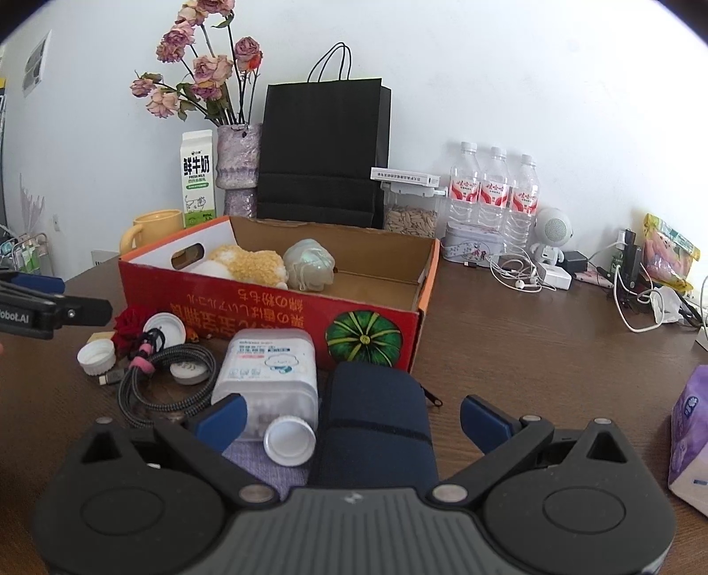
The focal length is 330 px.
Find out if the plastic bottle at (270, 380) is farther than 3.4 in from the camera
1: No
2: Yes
2

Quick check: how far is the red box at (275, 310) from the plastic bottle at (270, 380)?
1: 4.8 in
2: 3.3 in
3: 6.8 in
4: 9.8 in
2

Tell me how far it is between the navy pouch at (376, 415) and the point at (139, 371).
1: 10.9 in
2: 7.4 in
2

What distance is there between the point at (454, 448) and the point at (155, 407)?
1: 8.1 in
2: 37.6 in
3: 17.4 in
1

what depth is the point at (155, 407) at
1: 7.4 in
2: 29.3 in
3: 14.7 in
1

